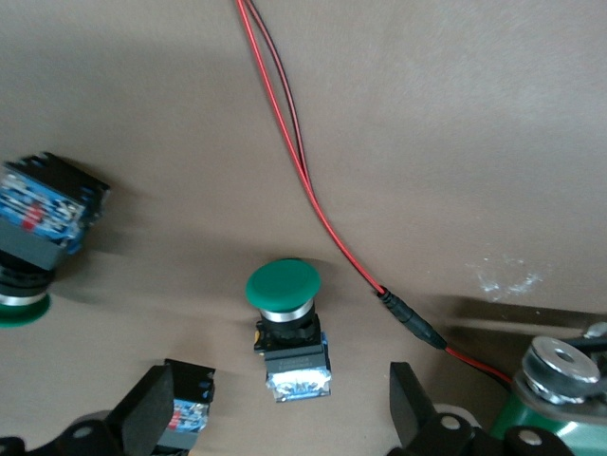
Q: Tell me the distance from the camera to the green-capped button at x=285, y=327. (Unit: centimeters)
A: 18.9
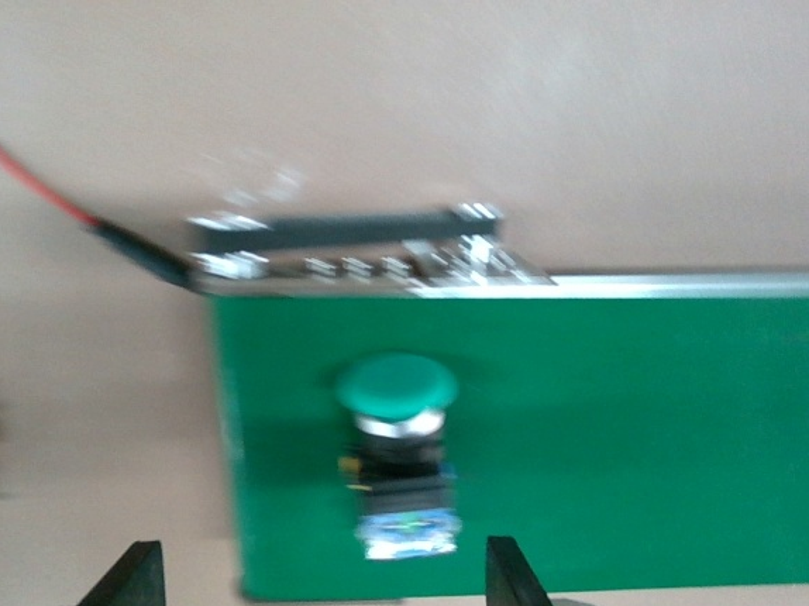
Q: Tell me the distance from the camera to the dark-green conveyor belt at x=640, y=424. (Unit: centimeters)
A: 22.8
